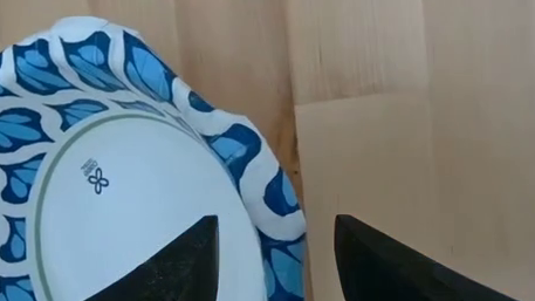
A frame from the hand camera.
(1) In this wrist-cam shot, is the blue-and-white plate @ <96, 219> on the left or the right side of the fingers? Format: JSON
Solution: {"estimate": "left"}
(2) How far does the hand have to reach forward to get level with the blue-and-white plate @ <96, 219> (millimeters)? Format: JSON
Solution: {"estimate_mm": 63}
